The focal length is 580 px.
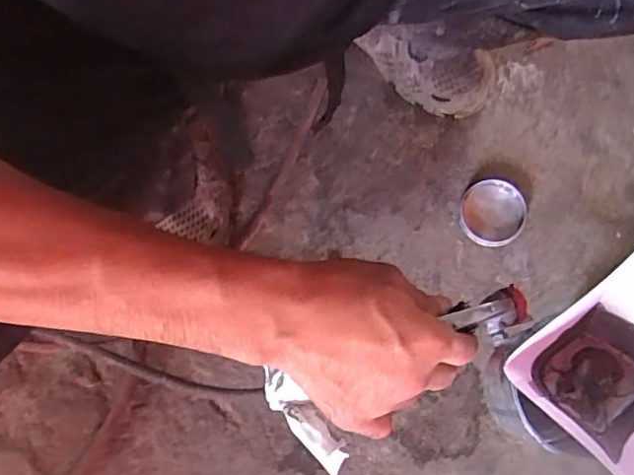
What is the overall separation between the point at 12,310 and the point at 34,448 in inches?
17.73

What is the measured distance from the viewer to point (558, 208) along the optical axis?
0.664 metres

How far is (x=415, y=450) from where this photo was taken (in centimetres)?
61.5

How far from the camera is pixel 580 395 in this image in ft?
0.887

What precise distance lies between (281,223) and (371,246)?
0.110 metres

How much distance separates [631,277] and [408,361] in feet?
0.438

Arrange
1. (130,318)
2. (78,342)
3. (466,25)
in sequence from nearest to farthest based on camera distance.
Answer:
1. (130,318)
2. (466,25)
3. (78,342)

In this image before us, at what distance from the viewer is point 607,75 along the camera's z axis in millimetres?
696

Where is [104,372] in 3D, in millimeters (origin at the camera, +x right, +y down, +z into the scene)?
(-233, 152, 675)

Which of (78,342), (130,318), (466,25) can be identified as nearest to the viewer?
(130,318)

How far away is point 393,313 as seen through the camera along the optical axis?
33.0cm

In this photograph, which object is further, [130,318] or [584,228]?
[584,228]

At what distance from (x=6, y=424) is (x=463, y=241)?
54.9 centimetres

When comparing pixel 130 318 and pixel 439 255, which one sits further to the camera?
pixel 439 255

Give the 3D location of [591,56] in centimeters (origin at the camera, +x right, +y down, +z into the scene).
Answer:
(34.9, -22.9, 70.5)

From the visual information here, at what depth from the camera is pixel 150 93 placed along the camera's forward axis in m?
0.439

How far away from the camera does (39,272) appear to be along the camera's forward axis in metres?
0.281

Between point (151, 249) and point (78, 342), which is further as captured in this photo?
point (78, 342)

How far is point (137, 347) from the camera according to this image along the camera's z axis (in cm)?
66.1

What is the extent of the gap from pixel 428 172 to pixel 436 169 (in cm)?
1.1

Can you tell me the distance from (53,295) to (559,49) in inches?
26.03

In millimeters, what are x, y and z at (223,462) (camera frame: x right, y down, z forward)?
(-98, 246, 634)

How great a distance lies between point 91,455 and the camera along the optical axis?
0.647m
